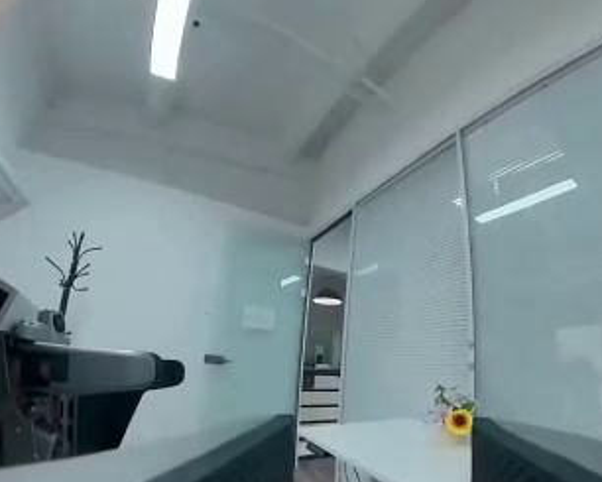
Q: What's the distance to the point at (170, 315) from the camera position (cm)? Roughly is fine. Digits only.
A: 247
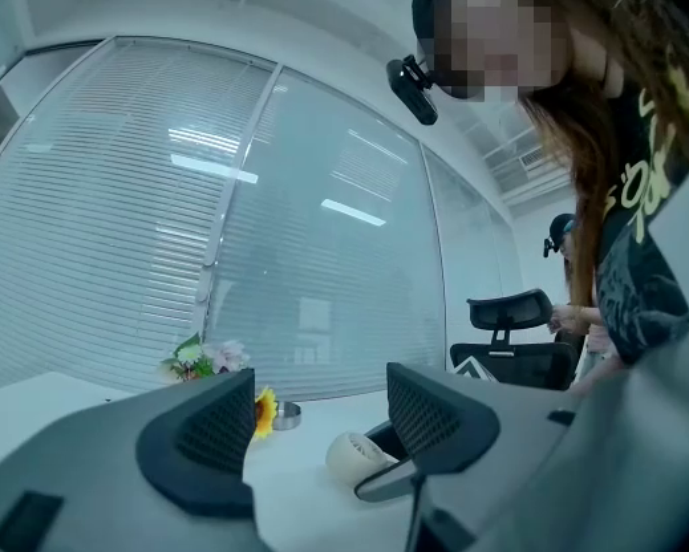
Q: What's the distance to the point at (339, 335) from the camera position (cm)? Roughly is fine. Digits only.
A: 66
